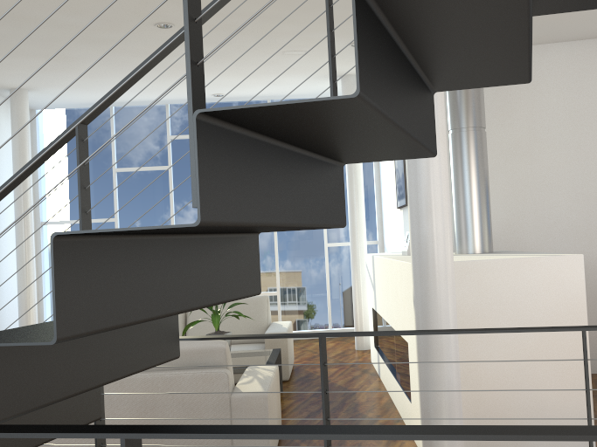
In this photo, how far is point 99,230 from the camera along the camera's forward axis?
3.90 ft

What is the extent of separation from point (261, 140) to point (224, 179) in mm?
206

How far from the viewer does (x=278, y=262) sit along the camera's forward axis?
7.75 meters

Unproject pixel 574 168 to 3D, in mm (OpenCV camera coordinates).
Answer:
(1823, -366, 5006)

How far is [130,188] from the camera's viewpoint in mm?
7814

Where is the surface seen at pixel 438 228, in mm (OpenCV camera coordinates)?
(477, 16, 2621)

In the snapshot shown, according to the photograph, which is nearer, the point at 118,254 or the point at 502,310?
the point at 118,254

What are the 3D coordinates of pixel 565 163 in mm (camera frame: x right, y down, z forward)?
(1764, -396, 5021)

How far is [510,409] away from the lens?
10.8 ft

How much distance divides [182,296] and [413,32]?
2.33ft

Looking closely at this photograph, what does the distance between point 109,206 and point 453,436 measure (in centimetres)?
716

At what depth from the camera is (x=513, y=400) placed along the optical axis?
10.9 ft

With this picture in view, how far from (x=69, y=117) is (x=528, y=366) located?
583 cm

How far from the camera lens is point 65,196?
782cm

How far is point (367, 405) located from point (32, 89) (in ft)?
13.8

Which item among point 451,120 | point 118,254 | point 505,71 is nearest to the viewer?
point 118,254

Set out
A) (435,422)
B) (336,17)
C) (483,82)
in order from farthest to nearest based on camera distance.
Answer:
1. (336,17)
2. (435,422)
3. (483,82)

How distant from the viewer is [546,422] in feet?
10.8

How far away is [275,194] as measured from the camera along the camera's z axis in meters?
1.48

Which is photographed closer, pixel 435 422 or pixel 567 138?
pixel 435 422

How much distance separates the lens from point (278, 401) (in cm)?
379

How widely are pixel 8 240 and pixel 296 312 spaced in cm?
275

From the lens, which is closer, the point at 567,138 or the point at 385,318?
the point at 385,318
